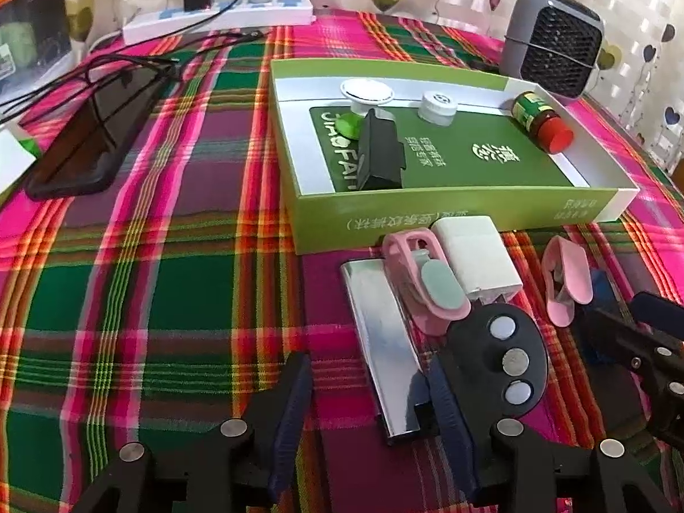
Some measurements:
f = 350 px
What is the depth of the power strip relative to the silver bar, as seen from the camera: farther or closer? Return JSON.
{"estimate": "farther"}

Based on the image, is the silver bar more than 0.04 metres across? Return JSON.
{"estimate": false}

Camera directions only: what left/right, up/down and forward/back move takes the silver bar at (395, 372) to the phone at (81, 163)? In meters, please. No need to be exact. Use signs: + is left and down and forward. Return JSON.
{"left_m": 0.19, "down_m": -0.10, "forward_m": 0.03}

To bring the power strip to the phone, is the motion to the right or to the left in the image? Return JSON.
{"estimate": "left"}

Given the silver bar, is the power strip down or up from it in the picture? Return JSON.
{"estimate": "up"}

